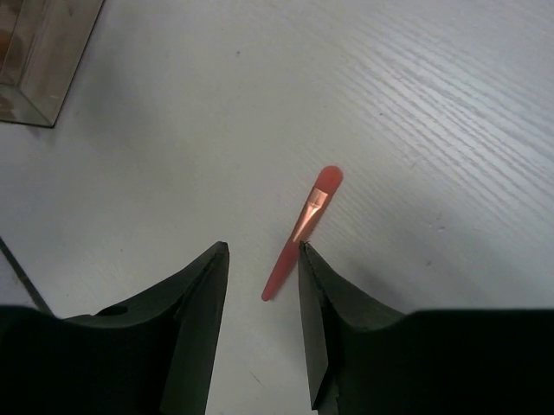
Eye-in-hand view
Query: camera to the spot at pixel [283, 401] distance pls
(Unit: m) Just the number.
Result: 0.257
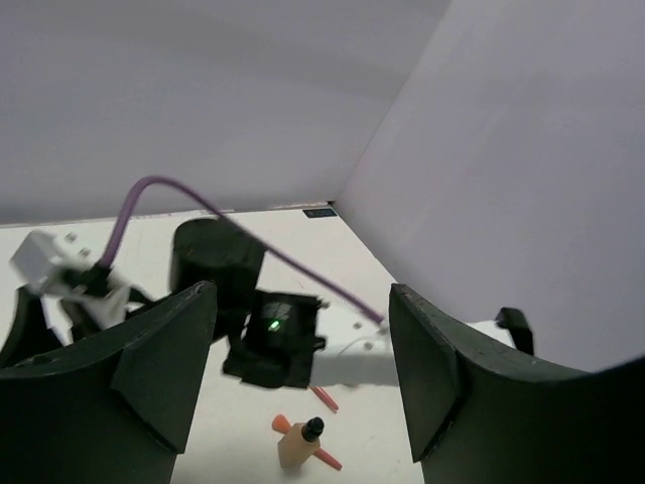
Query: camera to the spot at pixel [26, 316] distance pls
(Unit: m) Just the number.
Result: 0.284
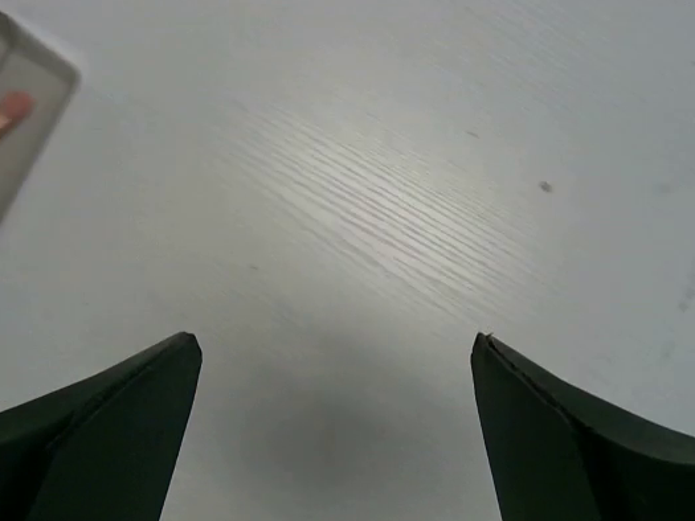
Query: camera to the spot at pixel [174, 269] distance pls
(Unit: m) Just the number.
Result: 0.324
